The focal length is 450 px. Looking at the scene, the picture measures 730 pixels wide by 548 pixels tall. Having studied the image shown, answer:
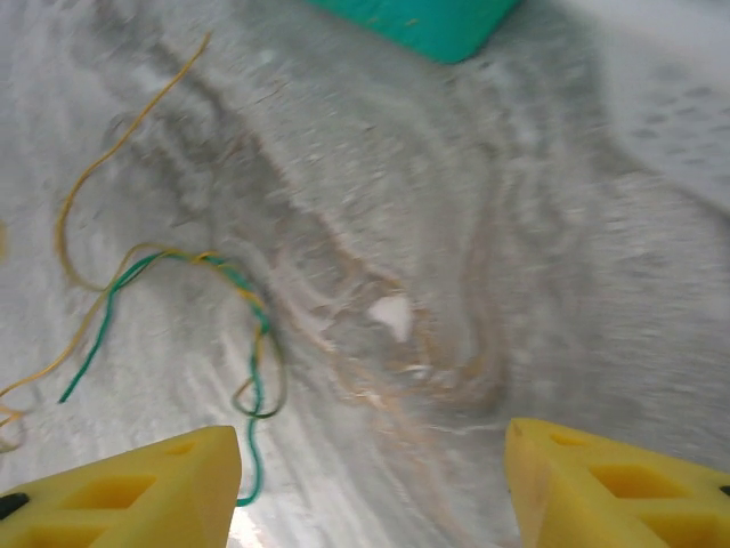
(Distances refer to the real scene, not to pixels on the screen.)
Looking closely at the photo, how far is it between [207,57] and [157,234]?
120 millimetres

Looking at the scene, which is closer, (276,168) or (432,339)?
(432,339)

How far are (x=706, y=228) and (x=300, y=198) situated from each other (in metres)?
0.180

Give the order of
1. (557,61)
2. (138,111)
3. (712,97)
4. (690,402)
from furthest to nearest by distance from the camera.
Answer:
(138,111) → (557,61) → (712,97) → (690,402)

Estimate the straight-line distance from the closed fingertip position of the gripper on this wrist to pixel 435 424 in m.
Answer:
0.095

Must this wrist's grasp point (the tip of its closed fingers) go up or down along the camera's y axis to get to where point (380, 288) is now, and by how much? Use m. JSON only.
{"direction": "up", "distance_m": 0.029}

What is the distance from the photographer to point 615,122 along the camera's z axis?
0.201m

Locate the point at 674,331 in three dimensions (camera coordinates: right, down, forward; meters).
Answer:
(0.119, 0.022, 0.170)

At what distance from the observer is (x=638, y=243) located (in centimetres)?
18.3

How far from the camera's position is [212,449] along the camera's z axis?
0.265ft

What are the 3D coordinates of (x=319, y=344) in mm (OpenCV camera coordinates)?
(-21, 32, 203)

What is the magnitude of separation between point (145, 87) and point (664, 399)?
12.84 inches

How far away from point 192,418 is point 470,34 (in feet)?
0.730

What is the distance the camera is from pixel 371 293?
20.5 cm

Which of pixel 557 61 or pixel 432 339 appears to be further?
pixel 557 61

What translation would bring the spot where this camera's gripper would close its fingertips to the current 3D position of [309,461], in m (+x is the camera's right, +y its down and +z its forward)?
(-0.025, 0.044, 0.095)

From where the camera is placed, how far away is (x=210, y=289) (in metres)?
0.226

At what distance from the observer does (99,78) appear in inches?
11.76

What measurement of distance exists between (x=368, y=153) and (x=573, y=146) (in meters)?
0.097

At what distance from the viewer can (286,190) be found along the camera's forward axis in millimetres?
233

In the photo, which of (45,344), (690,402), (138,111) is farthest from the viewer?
(138,111)

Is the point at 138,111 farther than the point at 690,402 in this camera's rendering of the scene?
Yes

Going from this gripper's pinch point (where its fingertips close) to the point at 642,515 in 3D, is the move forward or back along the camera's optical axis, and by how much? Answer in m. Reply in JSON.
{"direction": "back", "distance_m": 0.035}

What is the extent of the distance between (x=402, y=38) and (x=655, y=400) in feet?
0.657

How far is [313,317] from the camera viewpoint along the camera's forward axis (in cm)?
20.8

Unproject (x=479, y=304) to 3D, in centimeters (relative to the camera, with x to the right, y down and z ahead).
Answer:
(4.9, 1.3, 19.1)

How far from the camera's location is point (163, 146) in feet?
0.868
